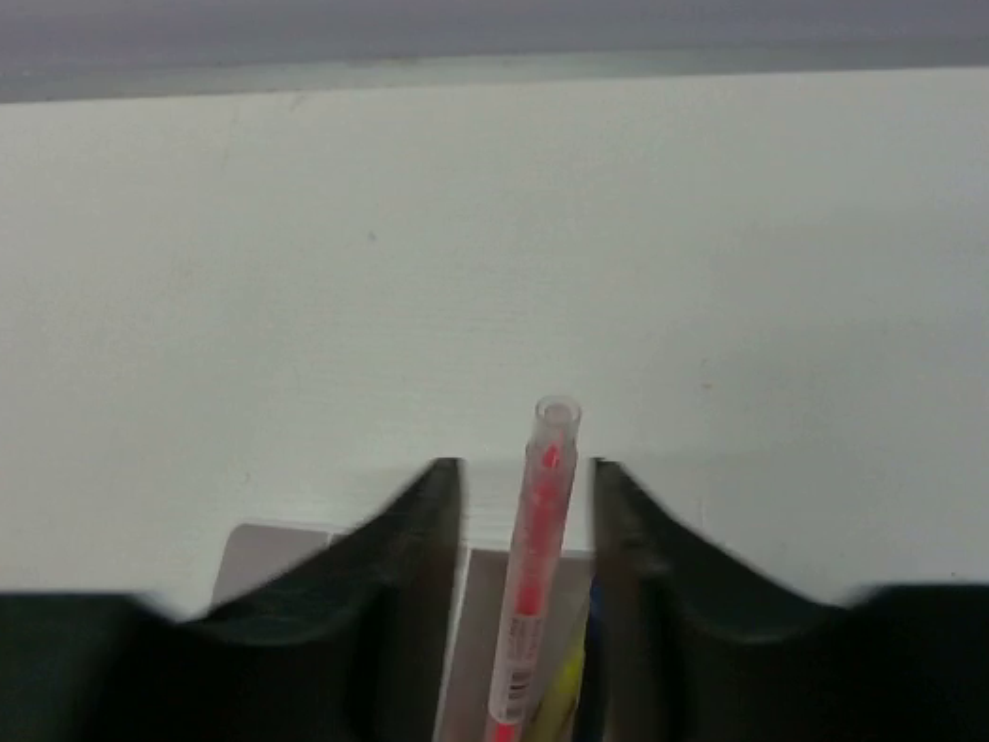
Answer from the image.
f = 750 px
| the blue pen lateral side | right |
